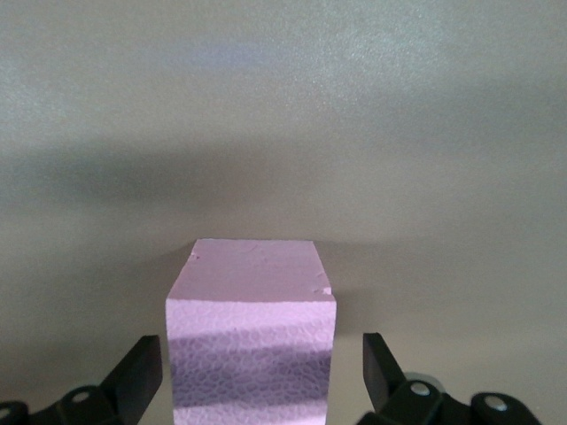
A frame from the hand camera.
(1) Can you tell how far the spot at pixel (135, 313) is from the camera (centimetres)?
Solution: About 18.5 cm.
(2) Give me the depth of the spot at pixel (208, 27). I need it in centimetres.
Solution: About 14.8 cm.
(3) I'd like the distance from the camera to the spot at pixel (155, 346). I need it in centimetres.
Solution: About 14.2 cm.
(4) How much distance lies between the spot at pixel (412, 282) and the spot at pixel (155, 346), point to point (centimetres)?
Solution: About 13.6 cm.
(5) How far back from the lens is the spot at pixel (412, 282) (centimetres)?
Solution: About 19.2 cm.
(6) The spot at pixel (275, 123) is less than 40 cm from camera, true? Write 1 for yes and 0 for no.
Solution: 1
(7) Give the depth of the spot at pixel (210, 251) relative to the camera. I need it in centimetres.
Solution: About 16.1 cm.
